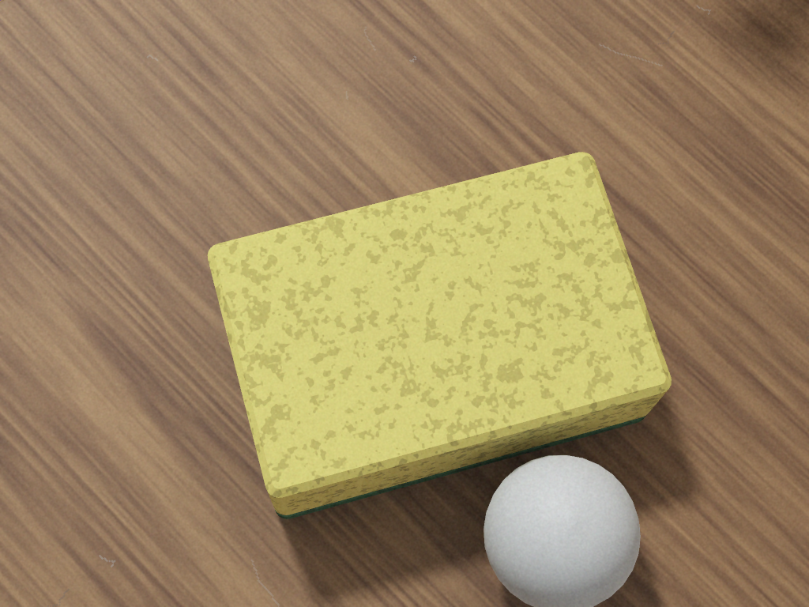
- Depth reading at the ball at 562,533? Reply in plain English.
- The depth is 0.354 meters.
- Depth reading at the sponge at 436,333? Reply in plain English.
- The depth is 0.373 meters.
- Depth reading at the spot at 253,206? Reply in plain English.
- The depth is 0.425 meters.
- Depth reading at the spot at 571,571? Reply in plain English.
- The depth is 0.354 meters.
- Depth reading at the spot at 520,212? Reply in plain English.
- The depth is 0.385 meters.
- Depth reading at the spot at 603,154? Reply in plain English.
- The depth is 0.433 meters.
- At what distance from the camera does the spot at 397,373 appear? Reply in plain English.
- The camera is 0.369 meters from the spot at 397,373.
- Quick one: depth of the spot at 491,299? Reply in plain English.
- 0.376 meters or so.
